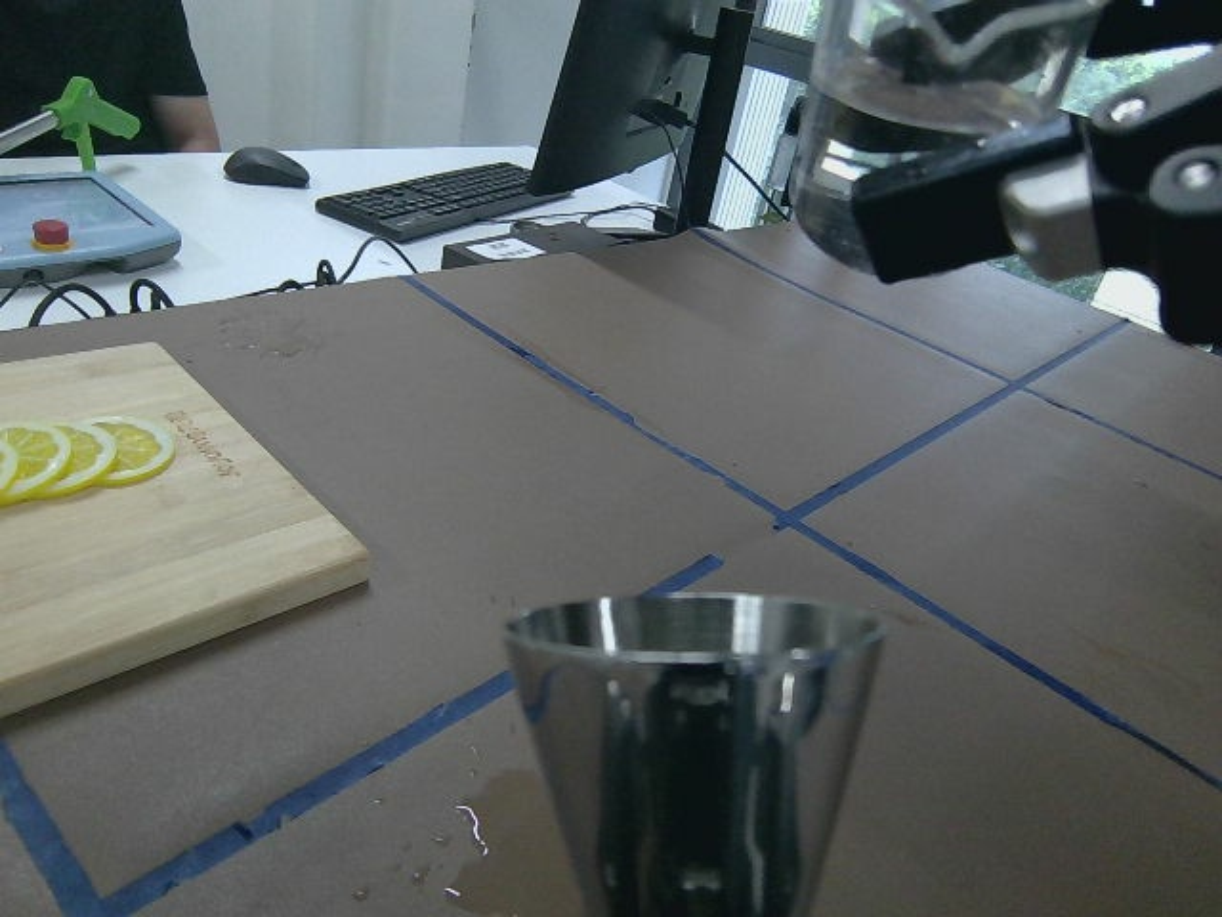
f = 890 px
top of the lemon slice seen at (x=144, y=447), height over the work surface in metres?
0.022
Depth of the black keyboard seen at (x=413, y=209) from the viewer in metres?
1.180
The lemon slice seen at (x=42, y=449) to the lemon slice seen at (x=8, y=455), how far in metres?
0.014
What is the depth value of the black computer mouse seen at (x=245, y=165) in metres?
1.185
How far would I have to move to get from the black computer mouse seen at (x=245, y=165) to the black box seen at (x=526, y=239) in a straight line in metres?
0.452
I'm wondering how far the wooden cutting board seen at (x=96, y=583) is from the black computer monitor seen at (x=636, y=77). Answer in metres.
0.821
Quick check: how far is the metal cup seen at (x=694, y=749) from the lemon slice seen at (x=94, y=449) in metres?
0.412
